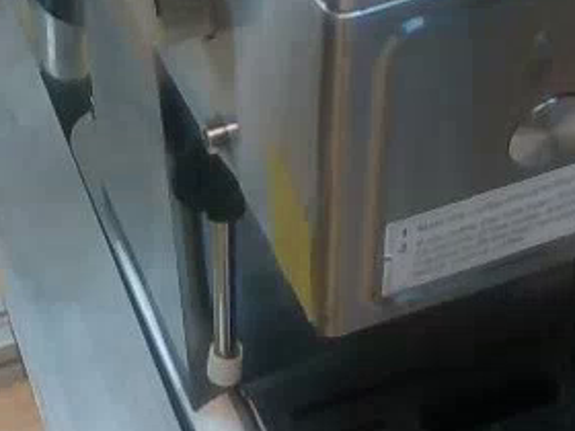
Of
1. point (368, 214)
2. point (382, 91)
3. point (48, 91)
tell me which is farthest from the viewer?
point (48, 91)

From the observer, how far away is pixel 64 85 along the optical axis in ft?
1.97

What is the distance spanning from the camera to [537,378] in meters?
0.48

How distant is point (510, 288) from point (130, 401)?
0.16 metres

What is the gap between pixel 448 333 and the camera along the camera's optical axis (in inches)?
19.54

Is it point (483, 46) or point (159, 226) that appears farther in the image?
point (159, 226)

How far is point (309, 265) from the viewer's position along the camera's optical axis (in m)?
0.28

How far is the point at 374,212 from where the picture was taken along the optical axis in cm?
26.0

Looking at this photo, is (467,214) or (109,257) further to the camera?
(109,257)

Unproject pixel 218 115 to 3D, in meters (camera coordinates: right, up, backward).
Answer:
(-0.017, 0.025, -0.318)

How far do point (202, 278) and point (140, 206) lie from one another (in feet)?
0.19

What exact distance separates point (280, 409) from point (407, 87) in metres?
0.26

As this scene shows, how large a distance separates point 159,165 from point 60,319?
0.414 ft

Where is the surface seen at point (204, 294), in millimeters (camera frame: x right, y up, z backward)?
(-29, -28, -437)

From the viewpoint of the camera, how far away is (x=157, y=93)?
378mm

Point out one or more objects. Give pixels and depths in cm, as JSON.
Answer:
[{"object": "slim steam wand", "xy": [216, 267], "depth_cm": 41.9}, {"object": "boxy stainless-steel espresso machine", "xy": [473, 13], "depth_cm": 22.9}, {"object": "white rectangular label", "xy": [524, 216], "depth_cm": 28.1}]

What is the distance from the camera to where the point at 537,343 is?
0.49 m

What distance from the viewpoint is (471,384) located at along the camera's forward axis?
482mm
